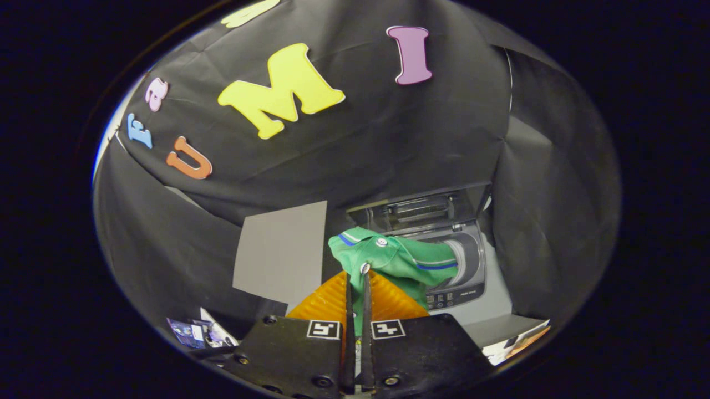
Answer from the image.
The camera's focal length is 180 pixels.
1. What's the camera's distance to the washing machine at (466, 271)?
0.427 metres
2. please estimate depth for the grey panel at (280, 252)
0.449 metres
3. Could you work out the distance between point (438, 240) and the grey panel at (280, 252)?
0.475 metres
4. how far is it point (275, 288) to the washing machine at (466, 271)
0.552 metres
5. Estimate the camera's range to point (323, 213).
0.468 metres
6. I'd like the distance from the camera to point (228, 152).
0.608 metres
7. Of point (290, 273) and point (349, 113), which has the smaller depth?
point (290, 273)
